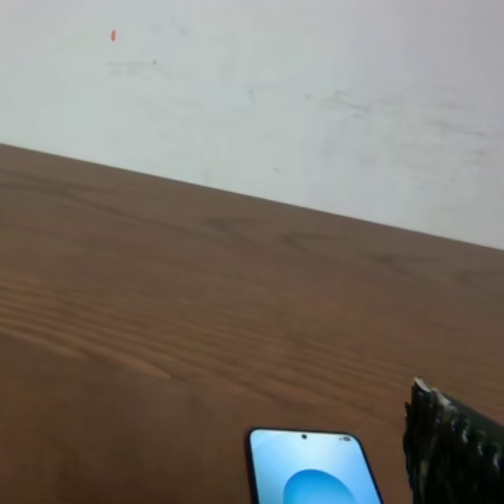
Question: Am I, at my fingertips, closer than 0.099 m to the phone at pixel x=310, y=468?
Answer: No.

